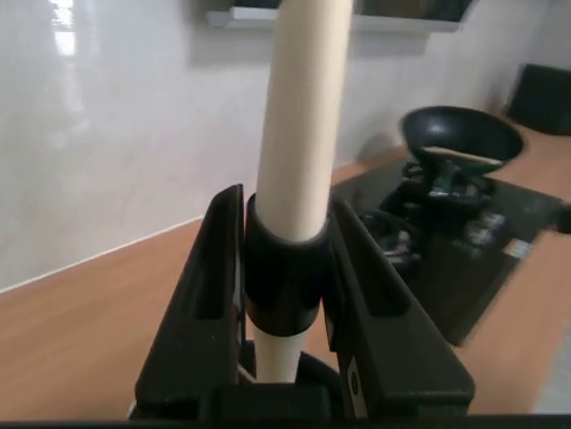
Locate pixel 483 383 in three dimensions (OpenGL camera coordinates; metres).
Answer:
(0.244, -0.209, -0.502)

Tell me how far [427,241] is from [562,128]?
1072 mm

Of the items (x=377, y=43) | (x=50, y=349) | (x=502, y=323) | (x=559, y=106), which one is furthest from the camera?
(x=559, y=106)

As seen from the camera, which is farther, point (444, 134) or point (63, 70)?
point (444, 134)

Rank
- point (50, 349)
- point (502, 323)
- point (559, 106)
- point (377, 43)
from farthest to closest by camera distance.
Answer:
point (559, 106)
point (377, 43)
point (502, 323)
point (50, 349)

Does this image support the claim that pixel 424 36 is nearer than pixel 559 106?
Yes

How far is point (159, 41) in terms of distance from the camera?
0.556 m

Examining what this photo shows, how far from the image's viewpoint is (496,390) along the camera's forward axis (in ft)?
1.627

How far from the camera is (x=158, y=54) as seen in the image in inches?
22.15

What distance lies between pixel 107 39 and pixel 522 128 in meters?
1.520

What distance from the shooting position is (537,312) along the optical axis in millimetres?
622

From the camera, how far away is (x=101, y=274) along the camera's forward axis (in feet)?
1.910

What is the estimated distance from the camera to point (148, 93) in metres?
0.577

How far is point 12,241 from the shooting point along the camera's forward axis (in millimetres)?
515

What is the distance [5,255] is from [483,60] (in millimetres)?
1585

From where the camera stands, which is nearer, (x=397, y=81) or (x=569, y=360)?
(x=397, y=81)

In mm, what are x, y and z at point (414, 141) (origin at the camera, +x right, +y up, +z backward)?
(307, 177, -970)

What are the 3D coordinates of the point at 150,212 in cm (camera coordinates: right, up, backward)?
(-24.4, 0.4, -68.2)

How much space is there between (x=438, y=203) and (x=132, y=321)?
0.635m

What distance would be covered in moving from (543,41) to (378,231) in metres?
1.643

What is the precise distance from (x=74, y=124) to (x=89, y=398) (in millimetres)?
354

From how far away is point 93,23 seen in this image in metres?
0.478

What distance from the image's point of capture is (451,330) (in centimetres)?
56.2
